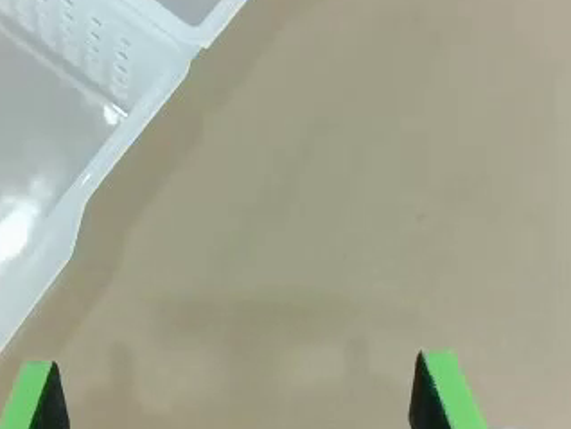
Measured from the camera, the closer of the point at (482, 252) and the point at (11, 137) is the point at (11, 137).
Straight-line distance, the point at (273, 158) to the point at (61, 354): 0.118 m.
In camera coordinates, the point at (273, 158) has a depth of 0.273 m.
